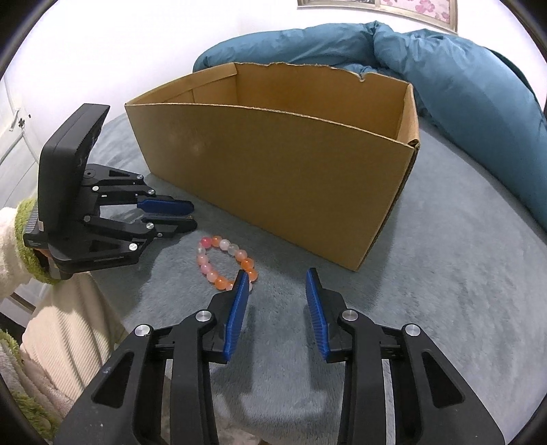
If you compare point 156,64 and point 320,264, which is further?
point 156,64

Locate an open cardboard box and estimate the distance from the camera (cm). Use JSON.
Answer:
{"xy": [274, 164], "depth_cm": 11.3}

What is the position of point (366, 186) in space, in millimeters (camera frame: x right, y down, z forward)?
(42, -19, 90)

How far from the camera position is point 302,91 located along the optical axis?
9.69 inches

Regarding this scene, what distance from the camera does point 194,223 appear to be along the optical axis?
0.18 meters

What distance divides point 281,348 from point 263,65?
1.116ft

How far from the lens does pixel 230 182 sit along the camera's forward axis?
0.15 m

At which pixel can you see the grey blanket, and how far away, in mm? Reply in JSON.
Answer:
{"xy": [444, 274], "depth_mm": 140}

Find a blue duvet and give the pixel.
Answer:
(462, 75)

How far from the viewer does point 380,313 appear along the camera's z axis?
129mm

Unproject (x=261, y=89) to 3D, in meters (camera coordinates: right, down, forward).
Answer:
(-0.023, -0.212, 0.273)

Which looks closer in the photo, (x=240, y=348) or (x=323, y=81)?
(x=240, y=348)

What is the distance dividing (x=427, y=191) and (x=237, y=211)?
8.50 inches

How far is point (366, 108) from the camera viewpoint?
21.8 centimetres

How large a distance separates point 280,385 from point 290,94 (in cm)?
32.7

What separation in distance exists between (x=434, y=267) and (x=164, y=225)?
240 mm

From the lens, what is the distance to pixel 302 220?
0.14m

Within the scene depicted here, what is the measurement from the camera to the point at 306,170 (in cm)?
10.4

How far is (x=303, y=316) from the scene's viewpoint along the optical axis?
13.5 cm

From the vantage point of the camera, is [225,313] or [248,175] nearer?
[225,313]
